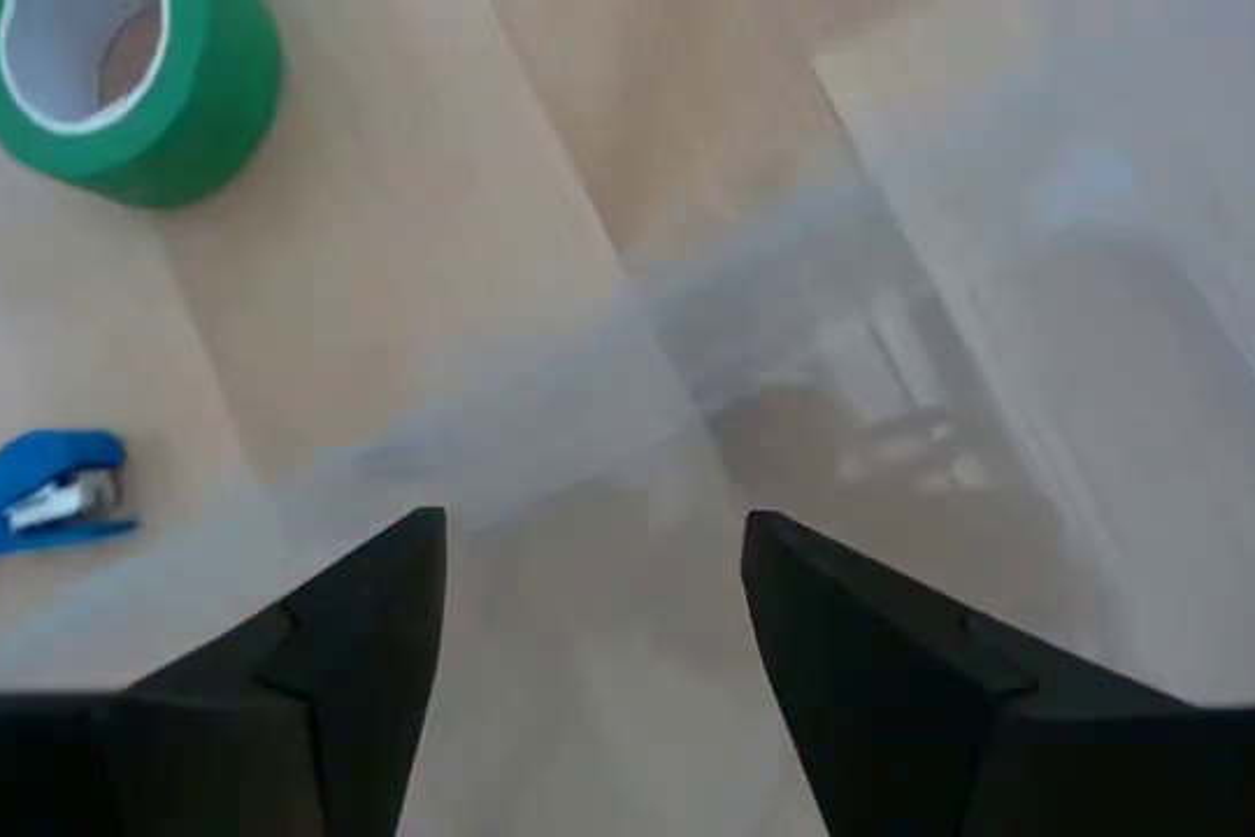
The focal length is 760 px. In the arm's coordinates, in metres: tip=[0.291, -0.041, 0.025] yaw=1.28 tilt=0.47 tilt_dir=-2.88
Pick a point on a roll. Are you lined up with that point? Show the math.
Roll: at (152, 149)
Going straight down, the gripper lands at: (643, 521)
Error right in the picture ~ -0.096 m
Error up in the picture ~ 0.074 m
Picture right, in the arm's axes = (cos(yaw), sin(yaw)) = (cos(1.28), sin(1.28)) = (0.287, 0.958)
Picture up, in the arm's axes = (-sin(yaw), cos(yaw)) = (-0.958, 0.287)
Move = error right * picture right + error up * picture up = -0.096 * (0.287, 0.958) + 0.074 * (-0.958, 0.287) = (-0.098, -0.071) m
Goal = tip + move = (0.291, -0.041) + (-0.098, -0.071) = (0.193, -0.112) m
Distance to move = sqrt((-0.098)**2 + (-0.071)**2) = 0.121 m
Lined up (within 0.02 m)? 0.121 >= 0.02, so no
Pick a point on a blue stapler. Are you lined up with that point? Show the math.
Blue stapler: at (33, 503)
Going straight down, the gripper lands at: (643, 521)
Error right in the picture ~ -0.131 m
Error up in the picture ~ 0.002 m
Picture right, in the arm's axes = (cos(yaw), sin(yaw)) = (cos(1.28), sin(1.28)) = (0.287, 0.958)
Picture up, in the arm's axes = (-sin(yaw), cos(yaw)) = (-0.958, 0.287)
Move = error right * picture right + error up * picture up = -0.131 * (0.287, 0.958) + 0.002 * (-0.958, 0.287) = (-0.040, -0.125) m
Goal = tip + move = (0.291, -0.041) + (-0.040, -0.125) = (0.251, -0.166) m
Distance to move = sqrt((-0.040)**2 + (-0.125)**2) = 0.131 m
Lined up (within 0.02 m)? 0.131 >= 0.02, so no
